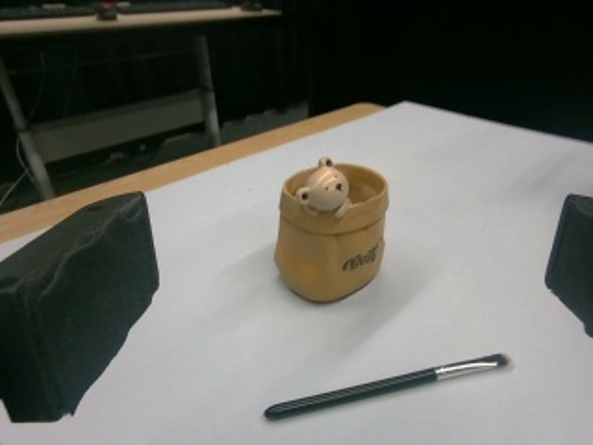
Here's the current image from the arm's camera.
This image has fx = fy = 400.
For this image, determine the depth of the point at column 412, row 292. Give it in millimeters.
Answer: Seen from the camera, the point at column 412, row 292 lies at a depth of 302 millimeters.
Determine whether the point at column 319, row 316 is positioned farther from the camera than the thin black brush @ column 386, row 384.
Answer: Yes
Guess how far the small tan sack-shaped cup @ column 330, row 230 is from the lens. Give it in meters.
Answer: The z-distance from the camera to the small tan sack-shaped cup @ column 330, row 230 is 0.263 meters.
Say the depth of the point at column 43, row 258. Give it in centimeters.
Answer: The camera sees the point at column 43, row 258 at a depth of 6.1 centimeters.
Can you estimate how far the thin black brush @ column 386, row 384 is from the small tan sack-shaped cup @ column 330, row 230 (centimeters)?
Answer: distance from the small tan sack-shaped cup @ column 330, row 230 to the thin black brush @ column 386, row 384 is roughly 9.9 centimeters
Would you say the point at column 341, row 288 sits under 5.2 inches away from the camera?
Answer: No
